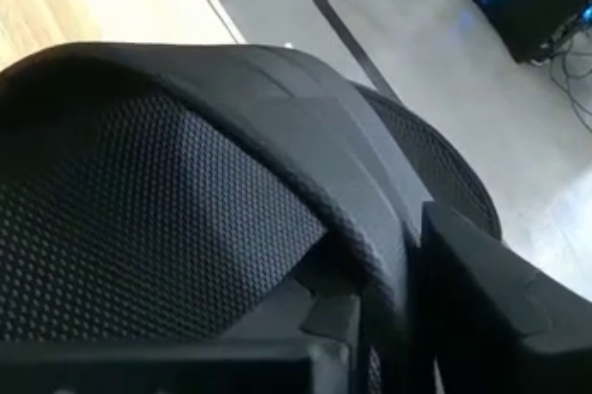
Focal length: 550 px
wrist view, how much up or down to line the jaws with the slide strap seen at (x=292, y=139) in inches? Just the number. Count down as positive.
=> -0.9
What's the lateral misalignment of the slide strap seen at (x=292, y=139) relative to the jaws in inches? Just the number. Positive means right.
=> -0.8
